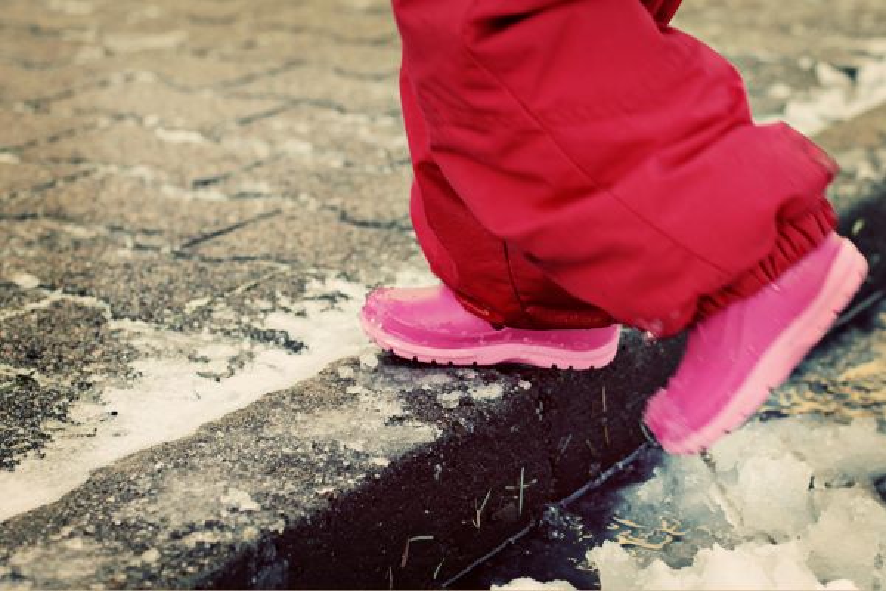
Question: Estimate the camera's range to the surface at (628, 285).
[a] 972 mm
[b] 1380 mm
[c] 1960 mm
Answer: a

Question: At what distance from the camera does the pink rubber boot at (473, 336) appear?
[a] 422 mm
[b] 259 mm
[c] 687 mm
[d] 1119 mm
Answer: d

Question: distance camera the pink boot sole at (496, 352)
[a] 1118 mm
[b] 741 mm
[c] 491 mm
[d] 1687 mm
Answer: a

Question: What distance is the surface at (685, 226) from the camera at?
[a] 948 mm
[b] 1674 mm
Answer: a

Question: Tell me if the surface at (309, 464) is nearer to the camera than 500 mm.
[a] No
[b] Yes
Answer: a

